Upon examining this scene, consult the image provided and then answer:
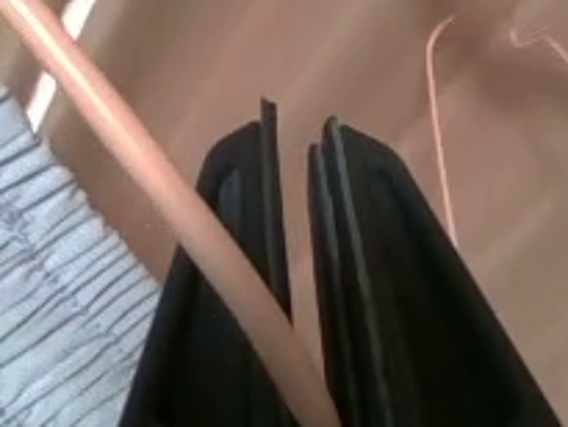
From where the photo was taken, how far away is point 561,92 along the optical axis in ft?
2.10

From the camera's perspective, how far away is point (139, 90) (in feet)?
2.48

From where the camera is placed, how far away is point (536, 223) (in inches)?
27.76

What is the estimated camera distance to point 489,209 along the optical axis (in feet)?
2.34

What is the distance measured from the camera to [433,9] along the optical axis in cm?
61.7

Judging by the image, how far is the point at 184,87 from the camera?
741 millimetres

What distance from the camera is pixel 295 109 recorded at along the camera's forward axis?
0.71m
